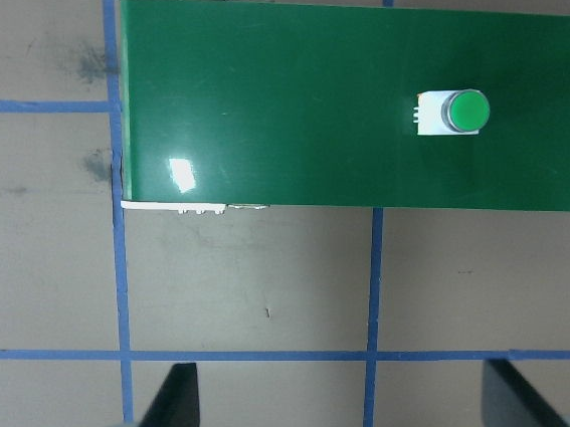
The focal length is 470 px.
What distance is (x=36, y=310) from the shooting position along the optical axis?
45.4cm

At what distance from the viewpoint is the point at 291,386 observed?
0.467m

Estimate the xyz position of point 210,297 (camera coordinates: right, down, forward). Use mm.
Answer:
(-71, 81, 451)

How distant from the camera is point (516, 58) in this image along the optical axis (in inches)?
13.67

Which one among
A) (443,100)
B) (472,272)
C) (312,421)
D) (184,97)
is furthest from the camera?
(312,421)

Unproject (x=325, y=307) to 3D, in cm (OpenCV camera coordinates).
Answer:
(3.9, 9.1, 45.2)

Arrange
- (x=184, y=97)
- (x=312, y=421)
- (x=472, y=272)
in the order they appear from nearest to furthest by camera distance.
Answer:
(x=184, y=97) < (x=472, y=272) < (x=312, y=421)

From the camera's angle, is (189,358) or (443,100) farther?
(189,358)

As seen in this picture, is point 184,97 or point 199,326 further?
point 199,326

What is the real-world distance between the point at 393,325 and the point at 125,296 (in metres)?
0.260

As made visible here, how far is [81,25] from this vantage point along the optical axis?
1.329 ft

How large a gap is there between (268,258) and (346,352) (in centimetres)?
12.2

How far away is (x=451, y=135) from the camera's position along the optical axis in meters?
0.356

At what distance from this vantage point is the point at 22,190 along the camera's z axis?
432 mm

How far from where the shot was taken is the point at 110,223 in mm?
438

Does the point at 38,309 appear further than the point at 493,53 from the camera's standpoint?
Yes

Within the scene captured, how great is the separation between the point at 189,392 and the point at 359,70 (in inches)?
10.90

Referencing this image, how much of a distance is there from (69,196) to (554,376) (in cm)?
50.4

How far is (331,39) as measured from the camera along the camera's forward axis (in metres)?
0.341

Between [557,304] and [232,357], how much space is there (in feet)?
1.061

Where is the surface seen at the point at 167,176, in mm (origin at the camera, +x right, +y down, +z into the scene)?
(-90, -29, 359)

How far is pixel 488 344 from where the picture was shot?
18.02 inches

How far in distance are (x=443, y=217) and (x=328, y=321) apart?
0.149 metres
